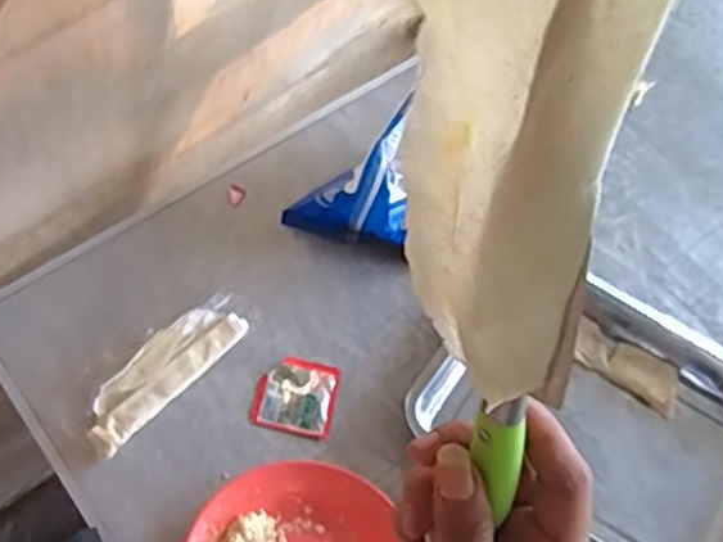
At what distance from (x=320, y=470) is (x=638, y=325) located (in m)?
0.370

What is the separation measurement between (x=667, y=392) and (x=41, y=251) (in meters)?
0.658

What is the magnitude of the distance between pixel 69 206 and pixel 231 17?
24.9 cm

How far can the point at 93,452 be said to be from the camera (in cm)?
72.1

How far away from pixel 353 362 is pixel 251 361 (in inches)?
4.19

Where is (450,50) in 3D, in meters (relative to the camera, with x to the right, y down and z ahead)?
(0.025, -0.068, 0.267)

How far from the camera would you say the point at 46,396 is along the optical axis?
74.8 cm

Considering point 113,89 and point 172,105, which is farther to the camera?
point 172,105

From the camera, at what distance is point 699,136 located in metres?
1.006

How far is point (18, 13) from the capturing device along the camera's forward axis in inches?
22.92

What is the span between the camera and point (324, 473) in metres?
0.745

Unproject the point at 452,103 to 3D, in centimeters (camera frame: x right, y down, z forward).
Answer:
(2.7, -5.4, 28.0)

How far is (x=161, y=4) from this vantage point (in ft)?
2.264

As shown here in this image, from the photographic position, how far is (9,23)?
0.583 metres

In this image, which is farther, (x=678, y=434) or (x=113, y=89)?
(x=678, y=434)

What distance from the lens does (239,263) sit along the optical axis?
86.2cm

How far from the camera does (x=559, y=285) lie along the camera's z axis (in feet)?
0.816

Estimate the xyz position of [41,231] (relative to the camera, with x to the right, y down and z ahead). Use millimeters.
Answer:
(-337, -41, 810)

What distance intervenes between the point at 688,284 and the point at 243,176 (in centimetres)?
49.2

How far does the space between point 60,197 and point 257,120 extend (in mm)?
262
